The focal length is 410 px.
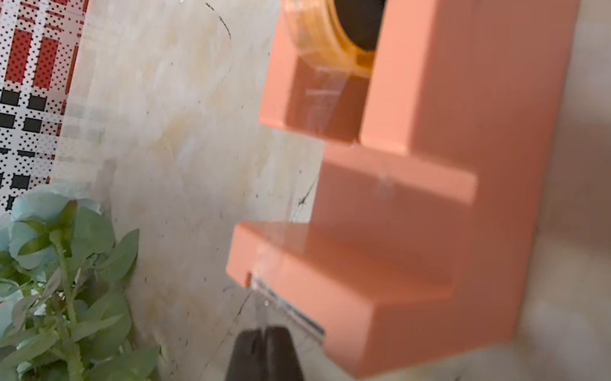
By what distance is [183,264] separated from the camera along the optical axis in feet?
0.78

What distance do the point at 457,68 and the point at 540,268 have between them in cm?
5.7

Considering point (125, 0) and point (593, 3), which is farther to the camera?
point (125, 0)

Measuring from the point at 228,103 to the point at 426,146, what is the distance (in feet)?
0.53

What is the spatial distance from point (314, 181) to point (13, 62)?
56.3cm

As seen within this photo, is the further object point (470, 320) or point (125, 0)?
point (125, 0)

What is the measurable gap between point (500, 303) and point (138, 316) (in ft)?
0.79

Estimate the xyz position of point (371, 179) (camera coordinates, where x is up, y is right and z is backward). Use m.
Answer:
(0.003, 0.015, -0.102)

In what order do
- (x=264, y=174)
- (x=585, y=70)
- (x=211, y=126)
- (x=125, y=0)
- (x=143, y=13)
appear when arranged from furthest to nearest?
(x=125, y=0) → (x=143, y=13) → (x=211, y=126) → (x=264, y=174) → (x=585, y=70)

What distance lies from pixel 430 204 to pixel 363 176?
1.8cm

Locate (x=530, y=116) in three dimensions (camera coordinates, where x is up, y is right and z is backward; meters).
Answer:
(0.016, 0.048, -0.094)

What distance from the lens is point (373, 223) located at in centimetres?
10.1

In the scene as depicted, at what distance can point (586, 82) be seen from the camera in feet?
0.33

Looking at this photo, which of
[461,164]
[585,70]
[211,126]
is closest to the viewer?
[461,164]

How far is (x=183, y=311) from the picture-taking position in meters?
0.23

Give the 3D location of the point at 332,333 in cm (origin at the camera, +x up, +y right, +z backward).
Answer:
(-2.3, 0.4, -7.7)

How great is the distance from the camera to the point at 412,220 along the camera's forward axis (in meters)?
0.09

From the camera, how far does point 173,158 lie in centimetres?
26.2

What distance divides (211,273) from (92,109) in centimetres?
30.8

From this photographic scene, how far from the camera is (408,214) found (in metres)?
0.10

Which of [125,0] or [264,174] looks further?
[125,0]

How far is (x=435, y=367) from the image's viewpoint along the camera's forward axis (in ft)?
0.42

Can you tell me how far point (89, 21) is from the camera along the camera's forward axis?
0.49 metres
